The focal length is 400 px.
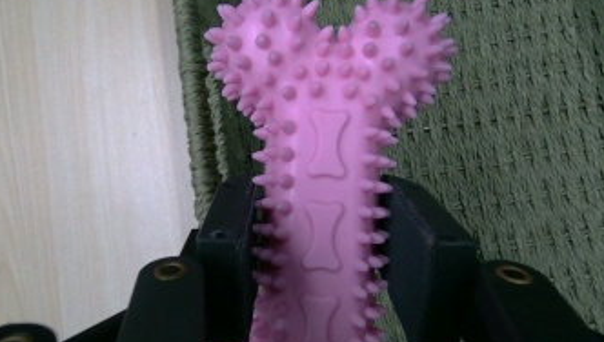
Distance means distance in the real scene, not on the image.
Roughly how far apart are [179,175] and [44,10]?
0.528 feet

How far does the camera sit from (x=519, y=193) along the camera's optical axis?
0.251 m

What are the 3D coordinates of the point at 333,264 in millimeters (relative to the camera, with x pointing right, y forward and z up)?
(7, 86, -20)

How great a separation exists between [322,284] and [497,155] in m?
0.208

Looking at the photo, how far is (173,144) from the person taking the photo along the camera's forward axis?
260mm

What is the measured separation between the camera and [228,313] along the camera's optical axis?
0.244 ft

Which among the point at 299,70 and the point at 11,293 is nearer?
the point at 299,70

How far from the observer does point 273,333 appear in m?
0.085

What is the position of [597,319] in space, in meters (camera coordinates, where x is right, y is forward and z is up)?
(0.172, 0.240, -0.087)

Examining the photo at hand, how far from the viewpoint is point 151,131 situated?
10.30 inches

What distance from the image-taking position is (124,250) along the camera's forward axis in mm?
251

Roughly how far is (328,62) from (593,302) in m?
0.245

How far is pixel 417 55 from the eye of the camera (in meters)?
0.092

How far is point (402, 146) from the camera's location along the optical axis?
255 mm

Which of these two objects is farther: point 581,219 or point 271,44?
point 581,219

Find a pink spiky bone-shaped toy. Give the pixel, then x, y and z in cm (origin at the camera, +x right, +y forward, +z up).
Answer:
(326, 140), at (0.5, 8.8, 0.7)

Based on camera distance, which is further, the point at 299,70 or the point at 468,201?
the point at 468,201
